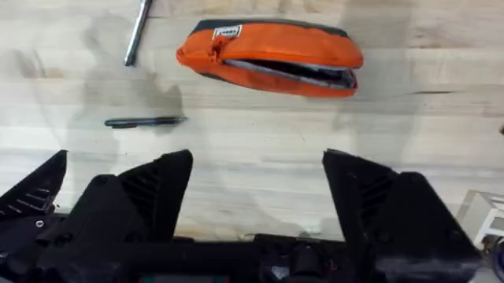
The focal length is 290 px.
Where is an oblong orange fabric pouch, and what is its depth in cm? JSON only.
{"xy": [286, 56], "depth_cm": 30.5}
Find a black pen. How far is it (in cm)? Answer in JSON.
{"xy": [123, 123], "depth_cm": 48.8}
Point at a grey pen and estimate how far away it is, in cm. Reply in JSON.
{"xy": [130, 58], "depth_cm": 43.6}
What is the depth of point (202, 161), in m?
0.499
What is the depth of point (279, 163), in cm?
47.6
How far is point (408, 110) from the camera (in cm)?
40.7
